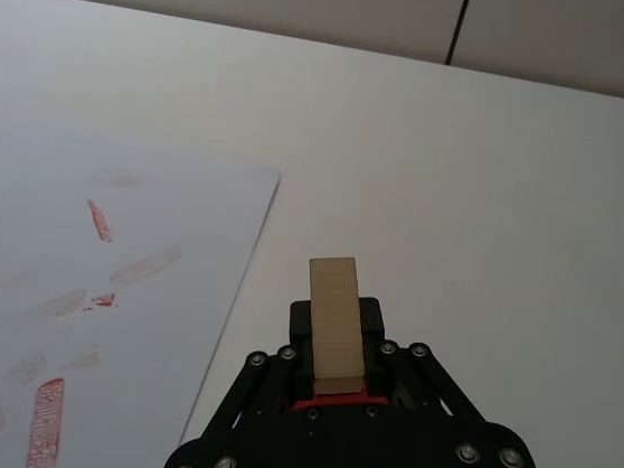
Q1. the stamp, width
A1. About 18 mm.

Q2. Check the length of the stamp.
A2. About 48 mm.

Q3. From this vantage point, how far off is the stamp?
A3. About 159 mm.

